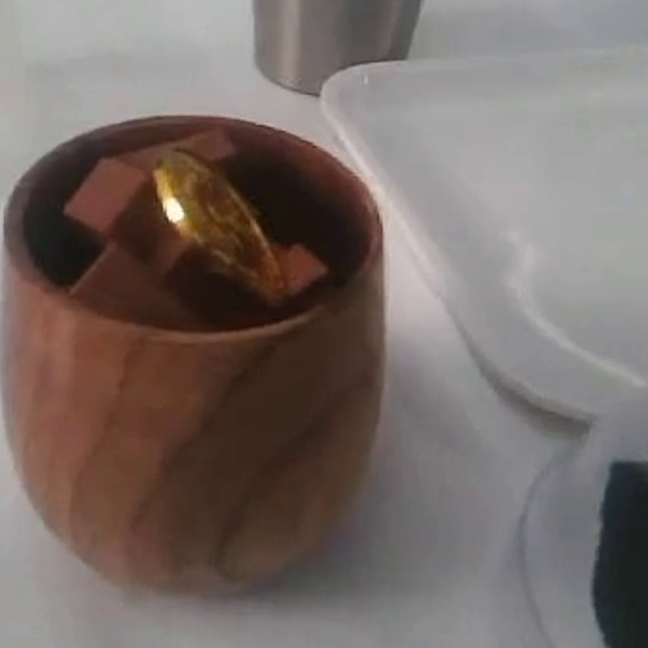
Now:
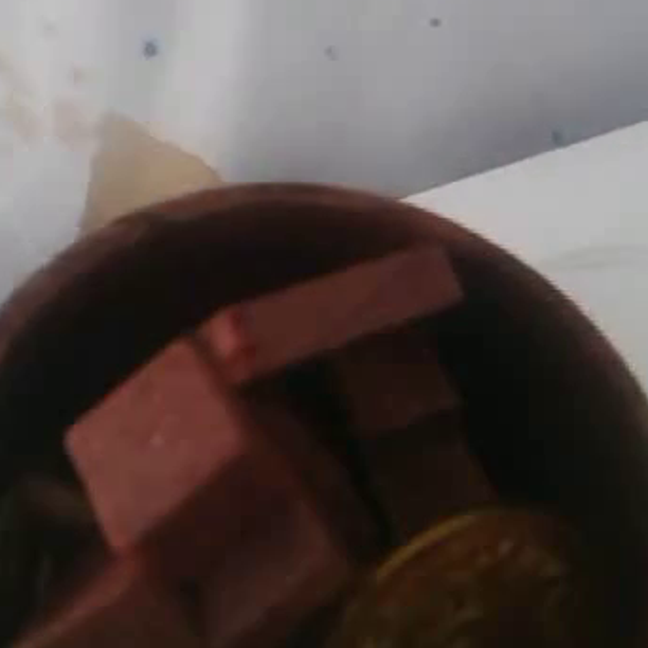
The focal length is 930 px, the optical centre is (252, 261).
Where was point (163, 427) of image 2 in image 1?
moved
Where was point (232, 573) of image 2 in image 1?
moved
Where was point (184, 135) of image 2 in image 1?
out of view
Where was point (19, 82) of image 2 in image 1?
out of view
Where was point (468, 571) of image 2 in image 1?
moved
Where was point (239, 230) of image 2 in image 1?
moved
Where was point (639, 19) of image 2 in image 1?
out of view
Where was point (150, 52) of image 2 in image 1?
out of view
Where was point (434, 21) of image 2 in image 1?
out of view
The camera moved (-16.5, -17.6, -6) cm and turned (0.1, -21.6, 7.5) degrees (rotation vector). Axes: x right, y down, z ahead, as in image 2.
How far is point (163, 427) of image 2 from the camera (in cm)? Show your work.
Same point in image 1: it moved, so can't triangulate
Depth ≈ 7.5 cm
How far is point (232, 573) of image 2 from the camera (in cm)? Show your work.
Same point in image 1: it moved, so can't triangulate
Depth ≈ 7.6 cm
